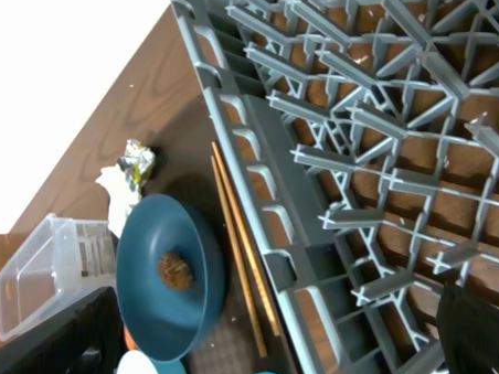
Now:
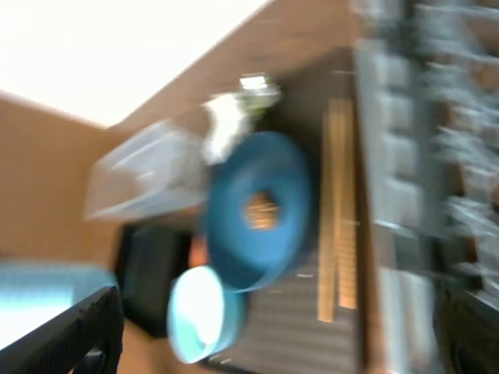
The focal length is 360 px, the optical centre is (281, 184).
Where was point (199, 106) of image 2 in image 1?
[91, 184]
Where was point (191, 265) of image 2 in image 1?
[123, 353]
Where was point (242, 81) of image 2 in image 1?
[127, 147]
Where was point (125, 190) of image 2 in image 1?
[35, 295]
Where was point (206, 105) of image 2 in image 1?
[96, 182]
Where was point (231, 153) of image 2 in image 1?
[128, 225]
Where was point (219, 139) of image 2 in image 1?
[115, 213]
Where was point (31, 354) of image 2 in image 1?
on the gripper
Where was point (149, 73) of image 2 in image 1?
[29, 166]
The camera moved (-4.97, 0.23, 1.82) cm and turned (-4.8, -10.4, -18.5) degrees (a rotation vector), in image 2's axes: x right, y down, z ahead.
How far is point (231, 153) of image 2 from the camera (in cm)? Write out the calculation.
Match in image 1: (128, 225)
Lens distortion: small
Corrected for the turn = (128, 225) rotated by (4.8, 10.4, 18.5) degrees = (199, 156)
Disparity in x = 199 - 231 = -32 px
Pixels from centre = 199 - 281 = -82 px
Depth = (focal length * move right - pixels from centre * move ahead) / disparity = (360 * (-4.97) - (-82) * 1.82) / (-32) = (-1789.2 - (-149.24)) / (-32) = -1639.96 / (-32) = 51.2 cm
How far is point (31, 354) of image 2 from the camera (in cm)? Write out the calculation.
Match in image 1: it moves with the camera, so can't triangulate
Estimated depth: about 6.3 cm
